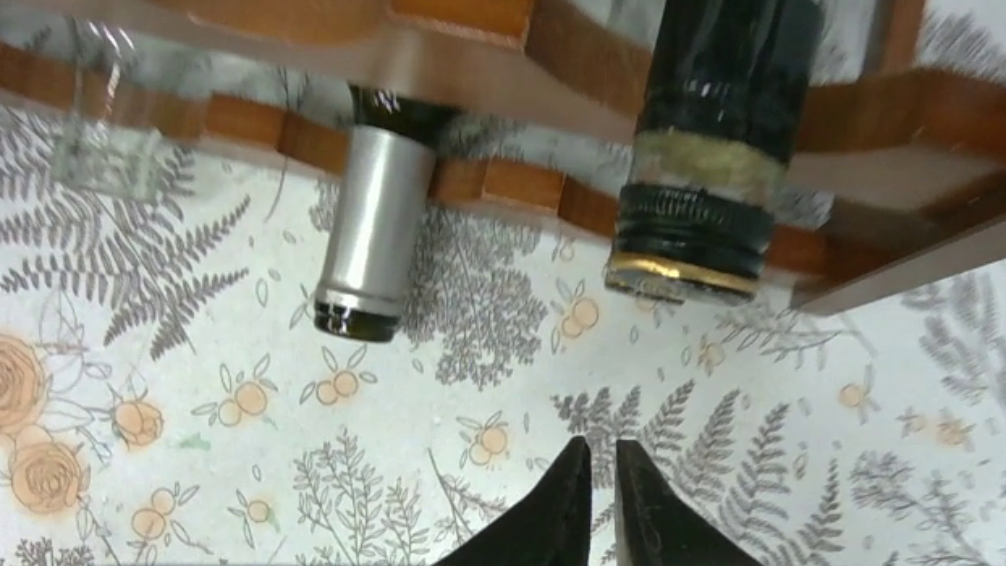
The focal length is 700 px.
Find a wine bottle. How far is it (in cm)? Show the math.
Position in the image: (741, 23)
Edges: (642, 112), (793, 147)
Size in the image = √((793 - 642)² + (147 - 112)²) = 155 px
Actual size ≈ 2.7 cm
Distance from the camera = focal length × actual size / size in the image = 700 × 2.7 / 155 = 12.2 cm
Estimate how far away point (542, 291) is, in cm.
27.2
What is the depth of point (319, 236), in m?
0.271
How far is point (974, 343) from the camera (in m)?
0.275
